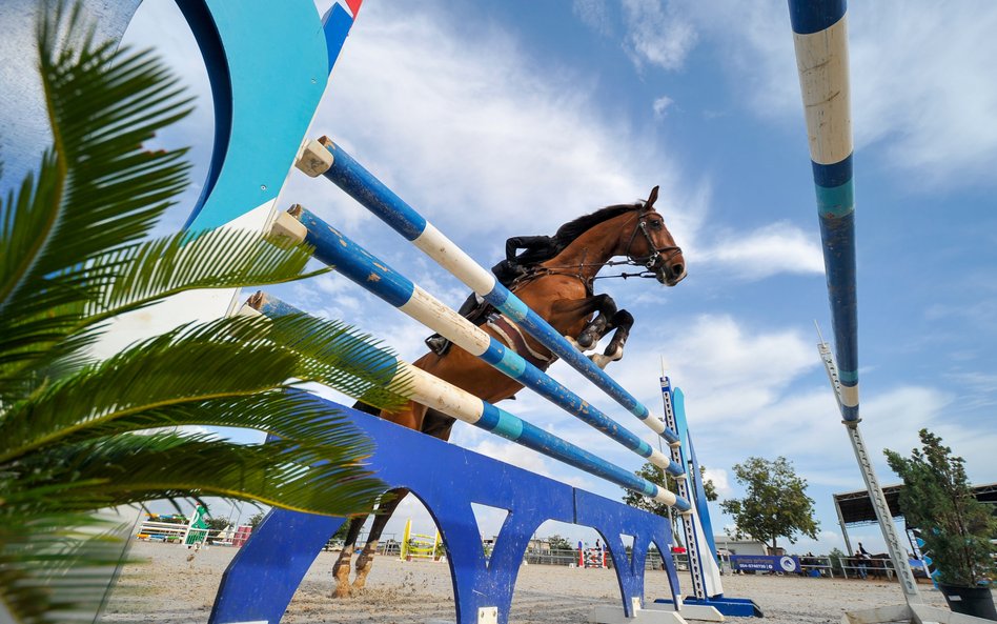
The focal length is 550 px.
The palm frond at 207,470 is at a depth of 85 centimetres.
